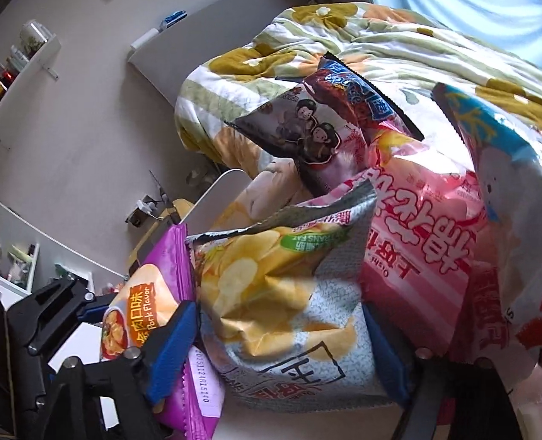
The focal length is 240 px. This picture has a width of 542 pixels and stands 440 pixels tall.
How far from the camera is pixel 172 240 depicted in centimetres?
12.2

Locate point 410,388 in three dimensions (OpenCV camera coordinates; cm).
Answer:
(4.3, 5.1, 5.0)

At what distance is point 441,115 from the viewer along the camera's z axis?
0.17 m

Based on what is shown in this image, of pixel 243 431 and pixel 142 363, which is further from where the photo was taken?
pixel 243 431

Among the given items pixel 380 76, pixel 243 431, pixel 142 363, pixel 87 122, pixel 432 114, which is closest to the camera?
pixel 142 363

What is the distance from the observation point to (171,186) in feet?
3.48

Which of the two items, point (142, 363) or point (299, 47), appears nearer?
point (142, 363)

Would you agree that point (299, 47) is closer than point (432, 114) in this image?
No

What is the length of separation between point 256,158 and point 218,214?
0.42 metres

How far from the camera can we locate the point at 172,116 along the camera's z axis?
91.0cm

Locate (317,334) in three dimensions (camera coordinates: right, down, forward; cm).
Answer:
(1.6, 3.9, 7.3)

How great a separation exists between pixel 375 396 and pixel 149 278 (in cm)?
11.9

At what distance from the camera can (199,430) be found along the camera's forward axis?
0.215 ft

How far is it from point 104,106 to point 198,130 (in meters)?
0.47

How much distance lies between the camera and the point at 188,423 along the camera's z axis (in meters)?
0.07

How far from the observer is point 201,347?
0.09 m

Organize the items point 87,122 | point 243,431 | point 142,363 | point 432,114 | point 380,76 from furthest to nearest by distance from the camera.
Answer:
point 87,122 → point 380,76 → point 432,114 → point 243,431 → point 142,363

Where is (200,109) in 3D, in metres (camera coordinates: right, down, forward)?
(-0.229, -0.365, 0.697)

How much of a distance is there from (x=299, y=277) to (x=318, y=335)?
21 millimetres

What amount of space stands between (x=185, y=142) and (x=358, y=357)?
0.87m

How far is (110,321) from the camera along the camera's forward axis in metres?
0.10

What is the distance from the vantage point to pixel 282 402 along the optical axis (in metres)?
0.08

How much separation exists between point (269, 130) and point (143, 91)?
0.97m
